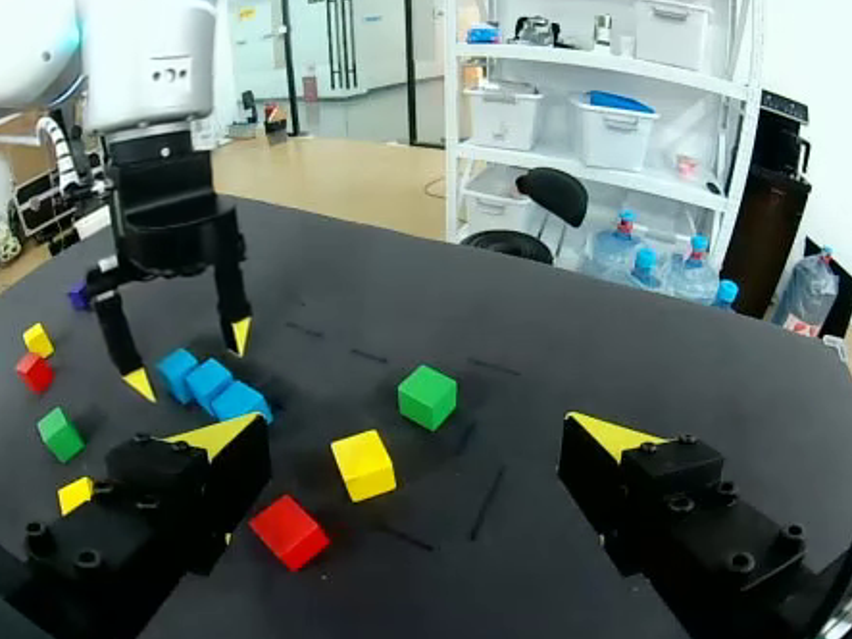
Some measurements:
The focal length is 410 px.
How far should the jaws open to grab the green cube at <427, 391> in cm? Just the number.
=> 3.9
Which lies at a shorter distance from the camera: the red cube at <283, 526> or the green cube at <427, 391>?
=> red cube
